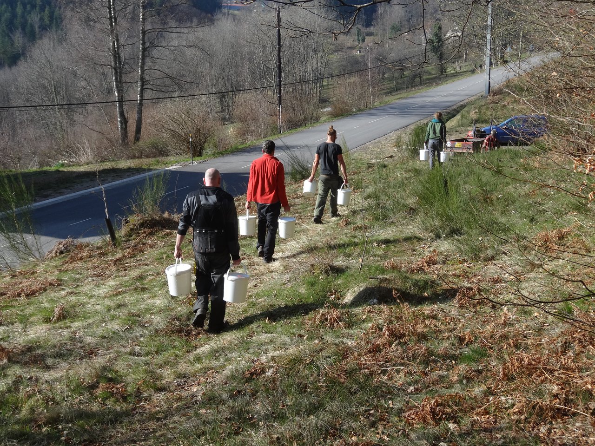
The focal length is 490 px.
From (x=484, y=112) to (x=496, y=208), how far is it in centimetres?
1842

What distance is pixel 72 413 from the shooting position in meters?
3.91

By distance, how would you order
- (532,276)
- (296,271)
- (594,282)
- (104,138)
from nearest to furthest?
(594,282) < (532,276) < (296,271) < (104,138)

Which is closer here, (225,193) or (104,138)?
(225,193)

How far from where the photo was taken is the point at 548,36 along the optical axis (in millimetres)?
7023

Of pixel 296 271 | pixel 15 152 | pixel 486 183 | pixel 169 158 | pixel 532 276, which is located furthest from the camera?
pixel 15 152

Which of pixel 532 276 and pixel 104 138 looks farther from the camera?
pixel 104 138

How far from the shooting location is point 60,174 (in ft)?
60.2

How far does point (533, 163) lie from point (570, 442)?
6561 millimetres

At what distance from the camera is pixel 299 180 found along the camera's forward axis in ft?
46.3

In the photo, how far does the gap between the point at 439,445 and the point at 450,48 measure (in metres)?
4.16

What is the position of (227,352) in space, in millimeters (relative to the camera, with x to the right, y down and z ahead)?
(-710, 1306, 4902)

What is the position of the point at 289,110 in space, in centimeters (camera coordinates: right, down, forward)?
(-51, -750, 3234)

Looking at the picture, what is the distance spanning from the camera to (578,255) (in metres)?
5.52

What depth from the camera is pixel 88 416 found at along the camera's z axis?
3914 mm

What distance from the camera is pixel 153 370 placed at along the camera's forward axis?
4707mm

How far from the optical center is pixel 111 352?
5.11 m

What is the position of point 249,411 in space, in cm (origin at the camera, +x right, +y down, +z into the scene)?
(-38, 148, 383)

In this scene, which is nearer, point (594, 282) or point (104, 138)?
point (594, 282)

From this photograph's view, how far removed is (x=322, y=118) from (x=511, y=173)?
1020 inches

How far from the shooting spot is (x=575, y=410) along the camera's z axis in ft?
10.4

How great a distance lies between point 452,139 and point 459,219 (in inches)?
464

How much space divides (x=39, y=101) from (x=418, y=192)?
55320 millimetres
